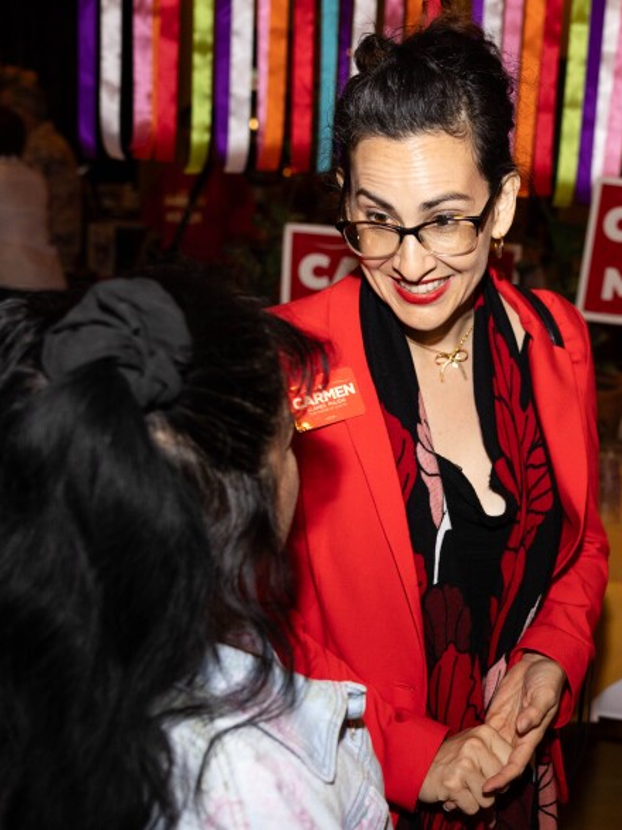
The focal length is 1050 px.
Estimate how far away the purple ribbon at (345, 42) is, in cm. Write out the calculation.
Edge pixels: (344, 0), (341, 91)
Real size: about 25.0 cm
Apparent size = sqrt((344 - 341)^2 + (91 - 0)^2) = 91 px
Distance = focal length * real size / apparent size = 1050 * 25.0 / 91 = 288.5 cm
